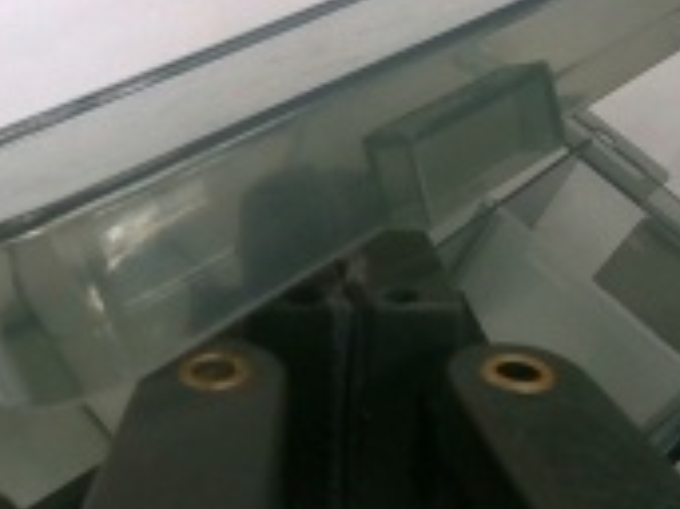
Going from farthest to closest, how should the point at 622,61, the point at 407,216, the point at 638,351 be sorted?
the point at 638,351 → the point at 622,61 → the point at 407,216

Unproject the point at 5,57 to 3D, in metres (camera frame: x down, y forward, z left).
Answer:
(-0.061, 0.262, 0.103)

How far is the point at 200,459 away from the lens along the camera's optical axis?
0.225 ft

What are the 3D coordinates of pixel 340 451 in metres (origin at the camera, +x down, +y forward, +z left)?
(0.022, 0.094, 0.000)

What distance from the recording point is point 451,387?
81mm

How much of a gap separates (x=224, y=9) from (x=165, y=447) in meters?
0.261

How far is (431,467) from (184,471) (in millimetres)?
30

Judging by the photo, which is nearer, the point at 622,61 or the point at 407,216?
the point at 407,216

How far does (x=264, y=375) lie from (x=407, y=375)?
0.056 ft

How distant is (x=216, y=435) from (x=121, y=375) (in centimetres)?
1.4

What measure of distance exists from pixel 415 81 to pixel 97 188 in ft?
0.140

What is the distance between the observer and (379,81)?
0.101 meters

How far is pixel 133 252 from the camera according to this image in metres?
0.081

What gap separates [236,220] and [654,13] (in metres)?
0.085

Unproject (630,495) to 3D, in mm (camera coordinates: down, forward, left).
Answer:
(18, 66, -22)

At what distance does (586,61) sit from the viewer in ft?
0.420

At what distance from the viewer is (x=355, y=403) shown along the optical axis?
9.4 centimetres

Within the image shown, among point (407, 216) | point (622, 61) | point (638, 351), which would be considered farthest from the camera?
point (638, 351)

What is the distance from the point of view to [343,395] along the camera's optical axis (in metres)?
0.094

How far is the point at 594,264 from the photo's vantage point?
10.19 inches

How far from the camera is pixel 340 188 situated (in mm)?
97
